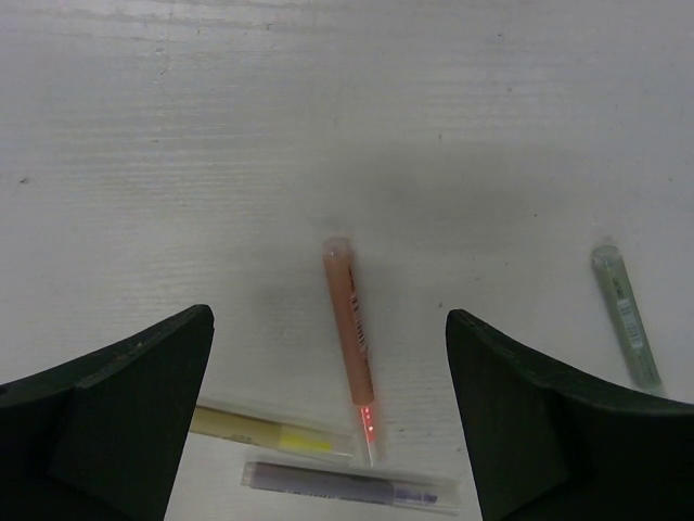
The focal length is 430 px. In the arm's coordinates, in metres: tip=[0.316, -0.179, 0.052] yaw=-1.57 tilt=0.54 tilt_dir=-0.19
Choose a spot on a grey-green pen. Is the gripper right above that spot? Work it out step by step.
Grey-green pen: at (626, 315)
Spot straight below the gripper: (320, 277)
Offset right in the image ≈ 0.140 m
Offset up in the image ≈ -0.020 m
Image right, in the arm's axes = (cos(yaw), sin(yaw)) = (cos(-1.57), sin(-1.57)) = (0.001, -1.000)
Image up, in the arm's axes = (-sin(yaw), cos(yaw)) = (1.000, 0.001)
Move = offset right * image right + offset up * image up = 0.140 * (0.001, -1.000) + (-0.020) * (1.000, 0.001) = (-0.020, -0.140) m
Goal = tip + move = (0.316, -0.179) + (-0.020, -0.140) = (0.296, -0.319) m
Length of the move = sqrt((-0.020)^2 + (-0.140)^2) = 0.141 m
Lined up (within 0.02 m)? 0.141 >= 0.02, so no
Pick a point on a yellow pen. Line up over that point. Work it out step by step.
Yellow pen: at (272, 433)
Spot straight below the gripper: (320, 277)
Offset right in the image ≈ -0.025 m
Offset up in the image ≈ -0.081 m
Image right, in the arm's axes = (cos(yaw), sin(yaw)) = (cos(-1.57), sin(-1.57)) = (0.001, -1.000)
Image up, in the arm's axes = (-sin(yaw), cos(yaw)) = (1.000, 0.001)
Move = offset right * image right + offset up * image up = -0.025 * (0.001, -1.000) + (-0.081) * (1.000, 0.001) = (-0.081, 0.025) m
Goal = tip + move = (0.316, -0.179) + (-0.081, 0.025) = (0.235, -0.154) m
Length of the move = sqrt((-0.081)^2 + 0.025^2) = 0.085 m
Lined up before moving (within 0.02 m)? 0.085 >= 0.02, so no
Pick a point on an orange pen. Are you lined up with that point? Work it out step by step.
Orange pen: at (352, 340)
Spot straight below the gripper: (320, 277)
Offset right in the image ≈ 0.014 m
Offset up in the image ≈ -0.030 m
Image right, in the arm's axes = (cos(yaw), sin(yaw)) = (cos(-1.57), sin(-1.57)) = (0.001, -1.000)
Image up, in the arm's axes = (-sin(yaw), cos(yaw)) = (1.000, 0.001)
Move = offset right * image right + offset up * image up = 0.014 * (0.001, -1.000) + (-0.030) * (1.000, 0.001) = (-0.030, -0.014) m
Goal = tip + move = (0.316, -0.179) + (-0.030, -0.014) = (0.286, -0.193) m
Length of the move = sqrt((-0.030)^2 + (-0.014)^2) = 0.033 m
Lined up (within 0.02 m)? 0.033 >= 0.02, so no
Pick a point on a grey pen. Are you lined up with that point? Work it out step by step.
Grey pen: at (345, 484)
Spot straight below the gripper: (320, 277)
Offset right in the image ≈ 0.011 m
Offset up in the image ≈ -0.118 m
Image right, in the arm's axes = (cos(yaw), sin(yaw)) = (cos(-1.57), sin(-1.57)) = (0.001, -1.000)
Image up, in the arm's axes = (-sin(yaw), cos(yaw)) = (1.000, 0.001)
Move = offset right * image right + offset up * image up = 0.011 * (0.001, -1.000) + (-0.118) * (1.000, 0.001) = (-0.118, -0.011) m
Goal = tip + move = (0.316, -0.179) + (-0.118, -0.011) = (0.198, -0.190) m
Length of the move = sqrt((-0.118)^2 + (-0.011)^2) = 0.119 m
Lined up (within 0.02 m)? 0.119 >= 0.02, so no
